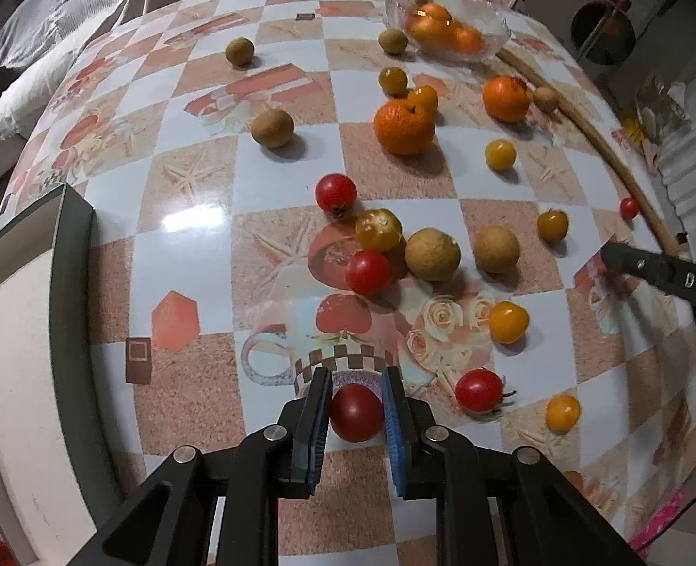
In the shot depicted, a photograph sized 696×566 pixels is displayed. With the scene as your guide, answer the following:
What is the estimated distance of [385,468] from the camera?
4.94 inches

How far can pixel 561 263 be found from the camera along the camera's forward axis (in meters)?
0.163

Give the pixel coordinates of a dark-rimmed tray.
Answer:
(71, 278)

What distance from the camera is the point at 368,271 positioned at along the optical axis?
5.26 inches

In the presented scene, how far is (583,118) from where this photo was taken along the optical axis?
20.3cm

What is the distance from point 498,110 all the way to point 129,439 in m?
0.329

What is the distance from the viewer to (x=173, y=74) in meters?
0.190

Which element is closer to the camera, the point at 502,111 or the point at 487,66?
the point at 502,111

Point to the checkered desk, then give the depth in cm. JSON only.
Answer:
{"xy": [199, 405], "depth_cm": 12.7}

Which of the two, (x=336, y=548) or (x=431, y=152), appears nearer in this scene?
(x=336, y=548)

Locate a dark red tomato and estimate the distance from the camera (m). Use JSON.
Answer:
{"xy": [357, 413], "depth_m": 0.103}

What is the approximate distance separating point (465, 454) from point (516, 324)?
90 millimetres

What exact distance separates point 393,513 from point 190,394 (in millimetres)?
120

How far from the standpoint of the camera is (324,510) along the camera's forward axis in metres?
0.117

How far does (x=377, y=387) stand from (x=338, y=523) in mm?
76

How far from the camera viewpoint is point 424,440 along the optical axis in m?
0.071

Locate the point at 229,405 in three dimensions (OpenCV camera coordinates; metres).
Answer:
(-0.058, 0.058, 0.129)

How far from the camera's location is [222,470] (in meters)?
0.062

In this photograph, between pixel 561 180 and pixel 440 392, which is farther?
pixel 561 180

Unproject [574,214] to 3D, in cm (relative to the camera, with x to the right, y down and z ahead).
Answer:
(17.2, -5.5, 17.7)
